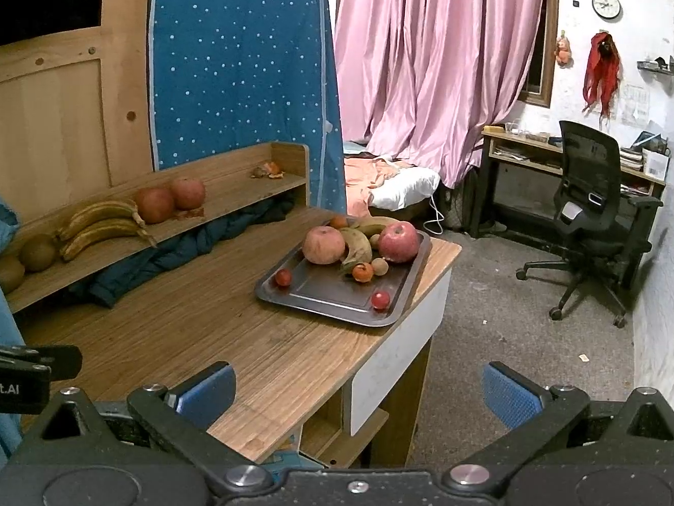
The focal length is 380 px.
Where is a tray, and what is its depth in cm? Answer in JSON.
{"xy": [318, 288], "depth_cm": 56.0}
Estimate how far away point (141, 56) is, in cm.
50.5
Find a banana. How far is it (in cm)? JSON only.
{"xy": [103, 210], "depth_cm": 50.4}
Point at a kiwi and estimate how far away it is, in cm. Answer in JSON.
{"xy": [38, 254], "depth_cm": 41.2}
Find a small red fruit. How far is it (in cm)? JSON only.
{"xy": [282, 277], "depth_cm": 55.0}
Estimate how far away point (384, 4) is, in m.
2.358
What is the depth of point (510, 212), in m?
2.586
